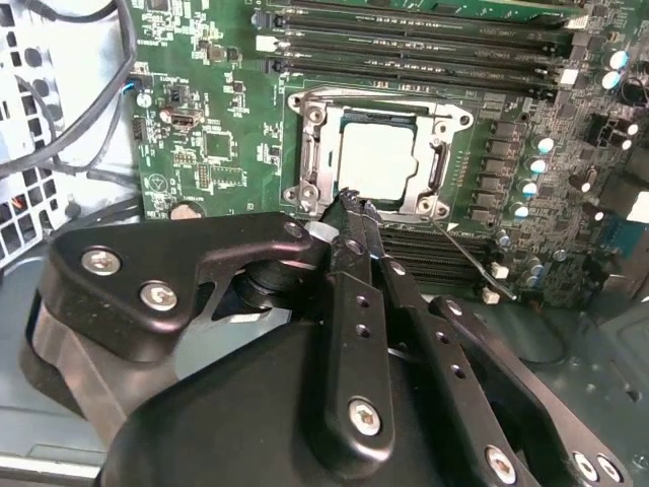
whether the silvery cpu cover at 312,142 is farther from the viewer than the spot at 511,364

yes

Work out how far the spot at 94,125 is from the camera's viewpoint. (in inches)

around 9.9 inches

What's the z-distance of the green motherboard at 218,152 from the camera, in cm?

around 24.1 centimetres

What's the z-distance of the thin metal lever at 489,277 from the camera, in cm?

around 24.9 centimetres

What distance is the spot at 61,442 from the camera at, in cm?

around 16.0 centimetres

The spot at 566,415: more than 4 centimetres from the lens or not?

yes

